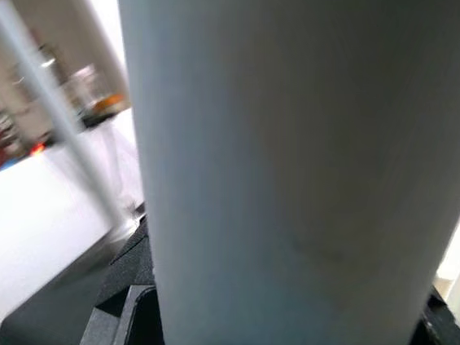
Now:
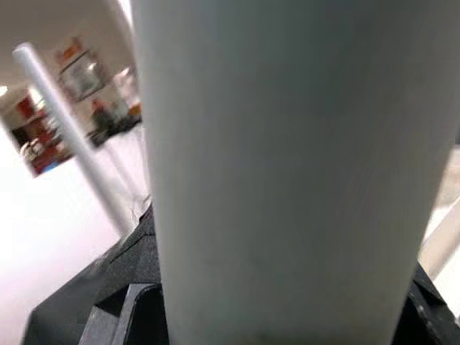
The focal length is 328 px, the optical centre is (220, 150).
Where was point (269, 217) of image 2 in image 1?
out of view
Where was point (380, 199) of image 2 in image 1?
out of view
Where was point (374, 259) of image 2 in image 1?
out of view
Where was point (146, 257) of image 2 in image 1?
on the gripper
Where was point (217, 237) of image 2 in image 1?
out of view
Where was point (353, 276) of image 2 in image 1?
out of view
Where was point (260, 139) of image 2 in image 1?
out of view
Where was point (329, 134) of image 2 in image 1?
out of view
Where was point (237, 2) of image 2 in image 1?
out of view
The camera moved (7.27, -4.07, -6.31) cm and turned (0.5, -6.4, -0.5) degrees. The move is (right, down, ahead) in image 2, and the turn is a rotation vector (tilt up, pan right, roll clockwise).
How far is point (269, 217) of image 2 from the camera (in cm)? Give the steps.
In image 1: out of view, so can't triangulate
Depth by eye ≈ 4.9 cm
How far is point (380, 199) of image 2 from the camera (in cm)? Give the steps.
In image 1: out of view, so can't triangulate
Depth by eye ≈ 4.8 cm
